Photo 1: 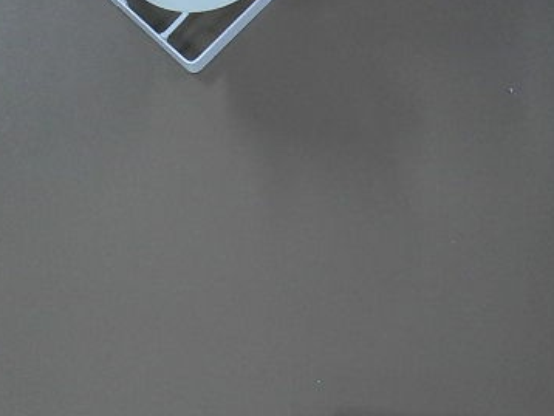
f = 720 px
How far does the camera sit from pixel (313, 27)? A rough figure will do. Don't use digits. Forty-four centimetres
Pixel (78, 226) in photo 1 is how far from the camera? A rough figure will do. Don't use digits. Forty-two centimetres
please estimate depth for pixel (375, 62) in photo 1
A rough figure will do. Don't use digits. Forty-three centimetres
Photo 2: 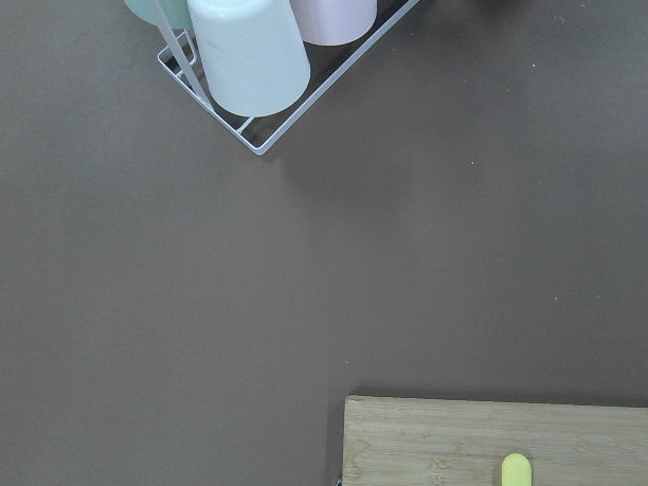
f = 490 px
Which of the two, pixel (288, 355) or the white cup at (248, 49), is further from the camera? Pixel (288, 355)
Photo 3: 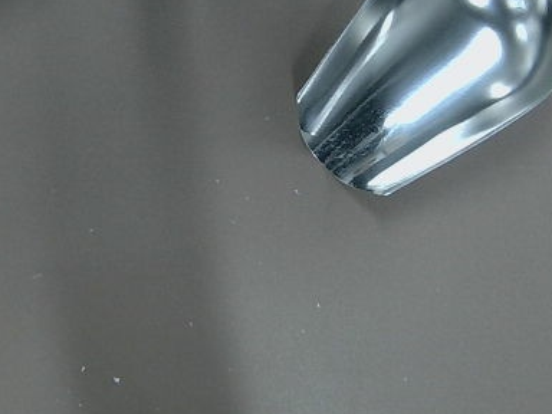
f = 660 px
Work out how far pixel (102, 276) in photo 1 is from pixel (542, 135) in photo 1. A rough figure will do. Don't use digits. Twenty-seven centimetres
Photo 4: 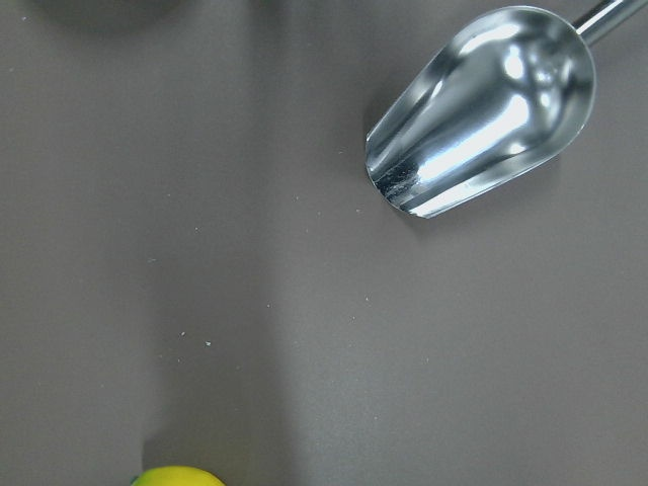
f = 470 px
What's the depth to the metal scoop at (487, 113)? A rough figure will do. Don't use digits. Thirty-one centimetres
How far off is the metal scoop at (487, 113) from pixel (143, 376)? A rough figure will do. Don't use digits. Thirty centimetres
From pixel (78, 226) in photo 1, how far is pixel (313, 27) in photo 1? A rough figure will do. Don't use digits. Eighteen centimetres
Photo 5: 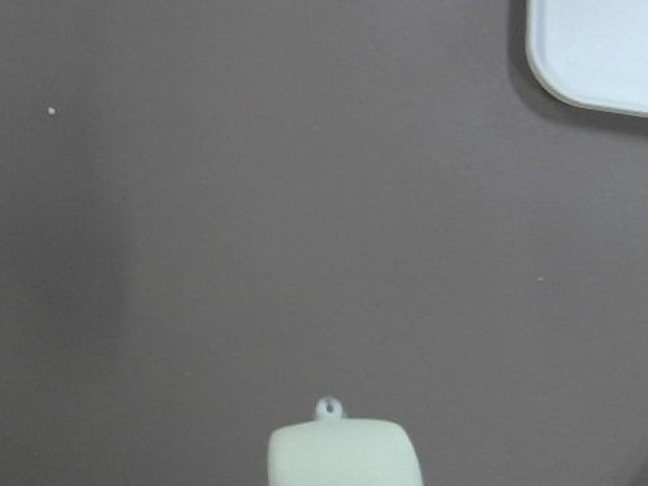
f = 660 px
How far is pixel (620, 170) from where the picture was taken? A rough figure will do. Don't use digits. Thirty-eight centimetres
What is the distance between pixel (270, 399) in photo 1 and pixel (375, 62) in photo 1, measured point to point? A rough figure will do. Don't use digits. Twenty-one centimetres
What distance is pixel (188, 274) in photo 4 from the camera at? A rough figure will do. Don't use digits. Thirty-four centimetres
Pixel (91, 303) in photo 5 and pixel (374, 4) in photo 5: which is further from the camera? Pixel (374, 4) in photo 5
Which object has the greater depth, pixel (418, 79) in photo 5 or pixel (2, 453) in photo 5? Pixel (418, 79) in photo 5
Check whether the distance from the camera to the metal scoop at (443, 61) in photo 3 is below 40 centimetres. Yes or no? Yes
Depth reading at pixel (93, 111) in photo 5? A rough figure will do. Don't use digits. Thirty-three centimetres
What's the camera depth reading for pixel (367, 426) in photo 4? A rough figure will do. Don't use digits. Thirty-five centimetres
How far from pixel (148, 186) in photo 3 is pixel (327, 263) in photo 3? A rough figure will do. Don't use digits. Eleven centimetres
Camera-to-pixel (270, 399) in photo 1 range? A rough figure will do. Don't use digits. Thirty-nine centimetres
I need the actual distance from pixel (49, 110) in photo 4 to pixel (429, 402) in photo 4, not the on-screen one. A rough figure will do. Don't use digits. Thirty-four centimetres
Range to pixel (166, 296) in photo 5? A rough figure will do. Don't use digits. Thirty-two centimetres
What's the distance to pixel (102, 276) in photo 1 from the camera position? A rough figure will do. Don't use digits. Forty-one centimetres
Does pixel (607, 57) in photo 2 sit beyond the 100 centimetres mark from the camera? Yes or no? No
